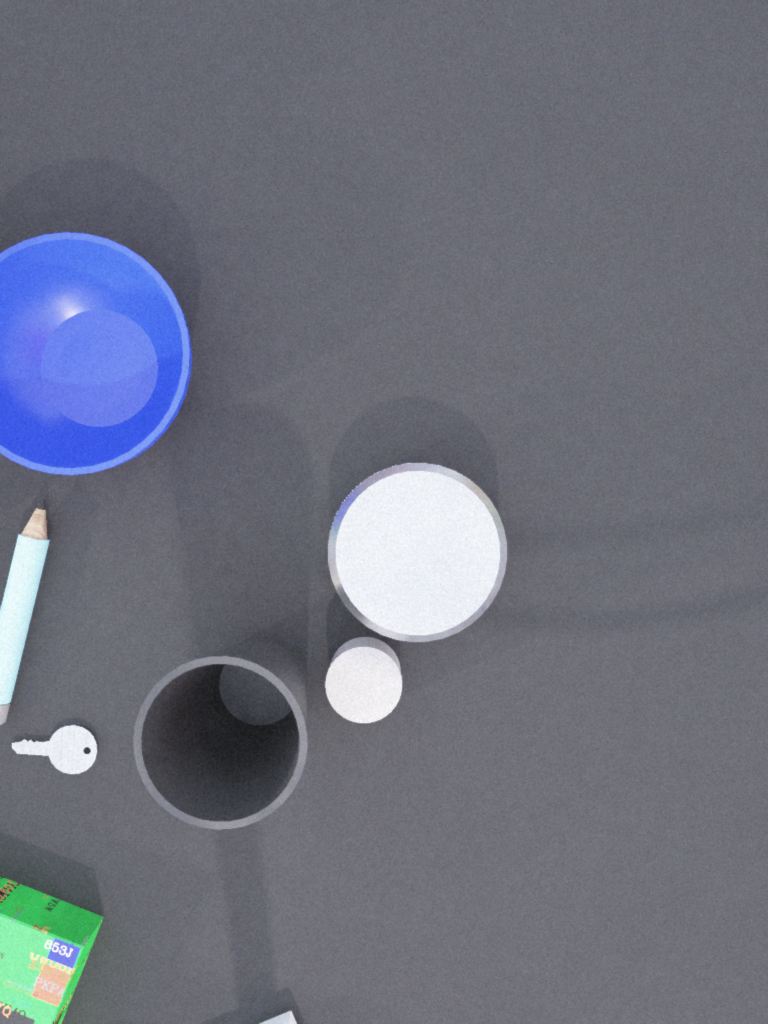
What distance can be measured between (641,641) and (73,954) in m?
0.318

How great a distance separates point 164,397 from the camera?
15.10 inches

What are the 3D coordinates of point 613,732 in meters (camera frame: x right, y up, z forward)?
(0.118, -0.114, 0.398)

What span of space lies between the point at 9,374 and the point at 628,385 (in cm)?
31.0

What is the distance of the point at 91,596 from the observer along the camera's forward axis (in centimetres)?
39.7

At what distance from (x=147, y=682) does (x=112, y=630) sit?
32mm

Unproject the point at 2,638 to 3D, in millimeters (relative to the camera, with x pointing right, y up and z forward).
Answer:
(-189, -63, 382)

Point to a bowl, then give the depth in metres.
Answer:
[86,354], 0.391 metres

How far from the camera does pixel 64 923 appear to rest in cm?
38.2

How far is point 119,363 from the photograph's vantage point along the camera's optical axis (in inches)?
15.40

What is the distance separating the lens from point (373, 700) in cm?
37.0

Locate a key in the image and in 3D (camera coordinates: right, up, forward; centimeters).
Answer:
(65, 748), at (-16.3, -12.1, 39.5)

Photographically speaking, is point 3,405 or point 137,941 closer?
point 3,405

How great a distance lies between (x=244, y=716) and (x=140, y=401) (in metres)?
0.168

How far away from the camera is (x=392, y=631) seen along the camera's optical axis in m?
0.362

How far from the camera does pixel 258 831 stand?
0.398 meters

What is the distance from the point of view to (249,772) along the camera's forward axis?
0.340 m
